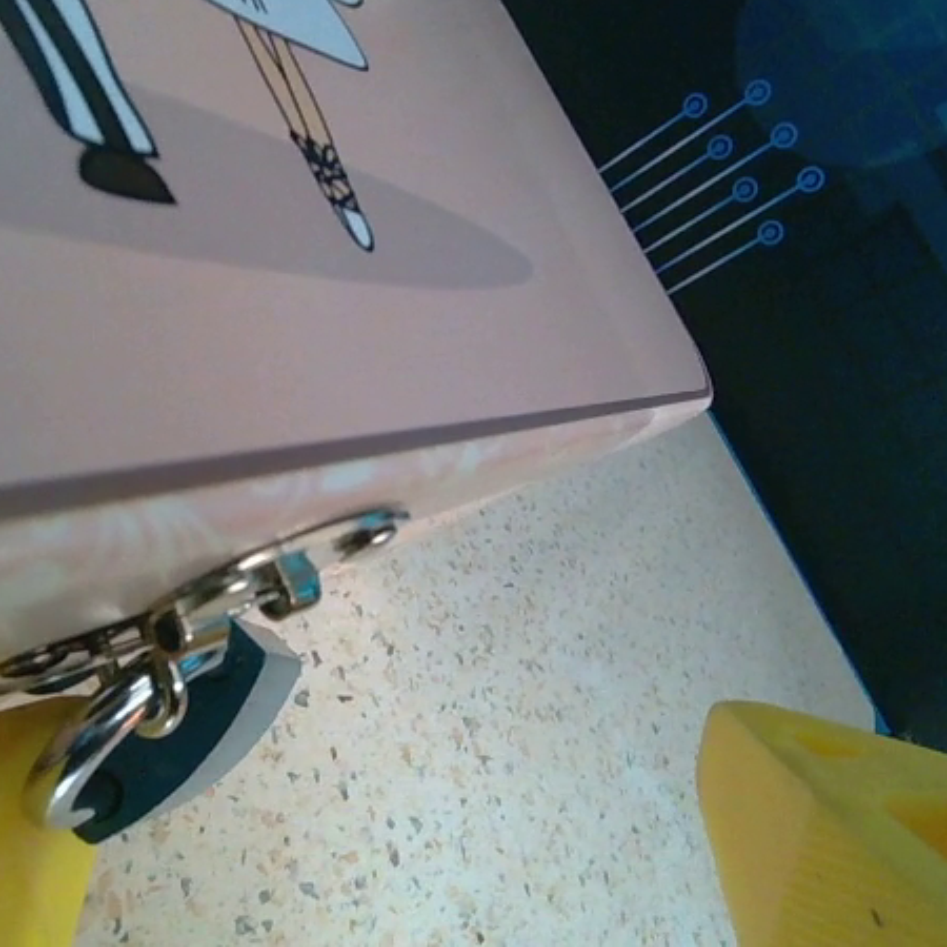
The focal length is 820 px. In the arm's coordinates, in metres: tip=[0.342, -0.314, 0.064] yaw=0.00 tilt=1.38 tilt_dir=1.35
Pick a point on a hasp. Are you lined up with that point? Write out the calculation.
Hasp: at (270, 575)
Where the gripper would land, going straight down: (136, 847)
Gap right in the image ≈ -0.025 m (as if seen from straight overhead; perspective puts the point's pixel right of the landing spot)
Gap up in the image ≈ 0.006 m
Image right, in the arm's axes = (cos(yaw), sin(yaw)) = (cos(0.00), sin(0.00)) = (1.000, 0.000)
Image up, in the arm's axes = (-sin(yaw), cos(yaw)) = (0.000, 1.000)
Move = gap right * image right + gap up * image up = -0.025 * (1.000, 0.000) + 0.006 * (0.000, 1.000) = (-0.025, 0.006) m
Target = tip + move = (0.342, -0.314) + (-0.025, 0.006) = (0.317, -0.308) m
Length of the move = sqrt((-0.025)^2 + 0.006^2) = 0.026 m
Lined up (within 0.02 m)? 0.026 >= 0.02, so no
